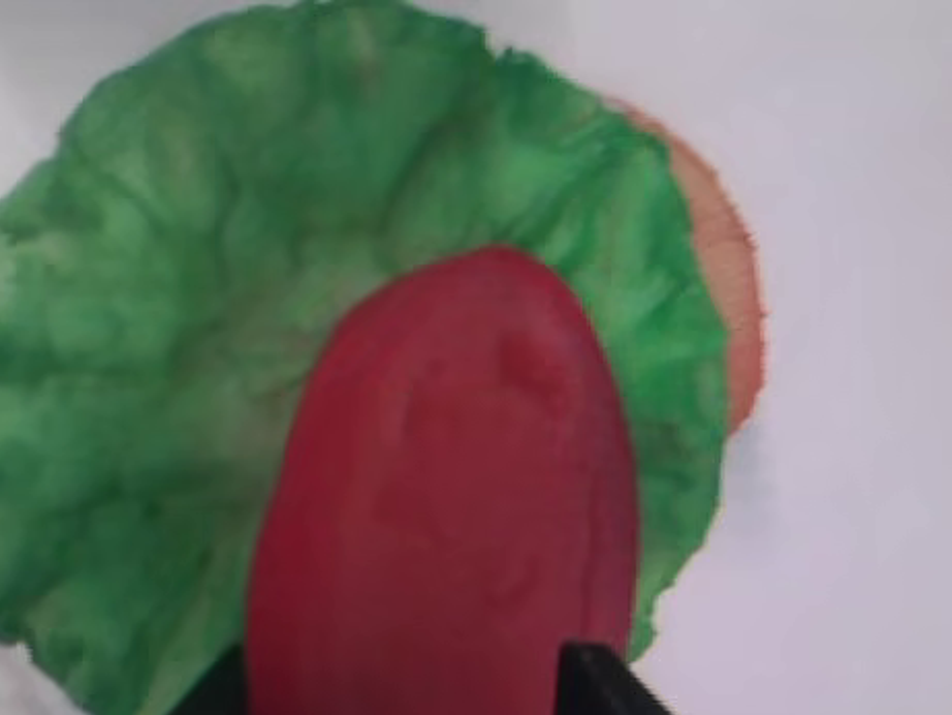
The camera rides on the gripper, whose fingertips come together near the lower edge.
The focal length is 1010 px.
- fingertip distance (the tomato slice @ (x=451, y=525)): 0.020 meters
